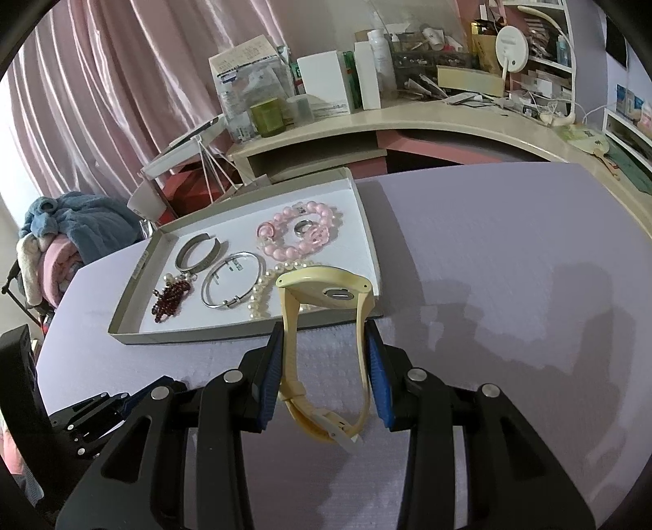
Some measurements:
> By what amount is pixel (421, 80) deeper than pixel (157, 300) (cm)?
33.9
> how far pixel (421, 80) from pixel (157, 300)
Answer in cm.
84.8
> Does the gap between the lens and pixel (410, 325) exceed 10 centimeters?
Yes
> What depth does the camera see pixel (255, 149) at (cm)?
54.6
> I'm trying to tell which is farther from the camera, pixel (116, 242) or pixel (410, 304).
pixel (116, 242)
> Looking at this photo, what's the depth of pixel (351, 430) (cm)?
9.6
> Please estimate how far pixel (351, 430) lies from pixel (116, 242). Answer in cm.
116.8
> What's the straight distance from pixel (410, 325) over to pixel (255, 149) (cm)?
54.8
